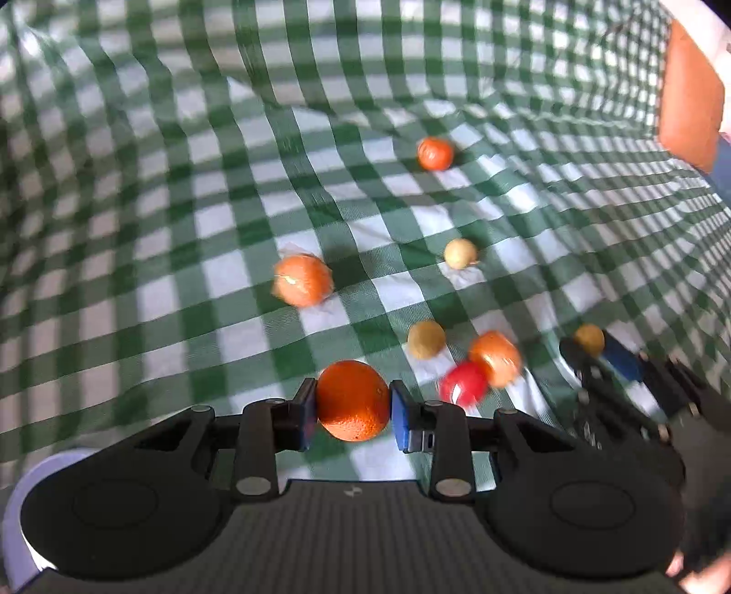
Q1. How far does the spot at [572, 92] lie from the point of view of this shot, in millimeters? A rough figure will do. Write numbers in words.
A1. four hundred twenty-four millimetres

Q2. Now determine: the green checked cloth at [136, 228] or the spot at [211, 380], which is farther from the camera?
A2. the green checked cloth at [136, 228]

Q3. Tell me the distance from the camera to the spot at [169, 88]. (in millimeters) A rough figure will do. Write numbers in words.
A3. two hundred sixty-five millimetres

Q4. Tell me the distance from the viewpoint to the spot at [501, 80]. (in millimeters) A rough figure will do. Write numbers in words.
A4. four hundred four millimetres

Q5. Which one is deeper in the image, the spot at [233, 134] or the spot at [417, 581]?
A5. the spot at [233, 134]

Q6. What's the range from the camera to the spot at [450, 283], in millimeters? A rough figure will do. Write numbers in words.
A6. two hundred sixty-five millimetres

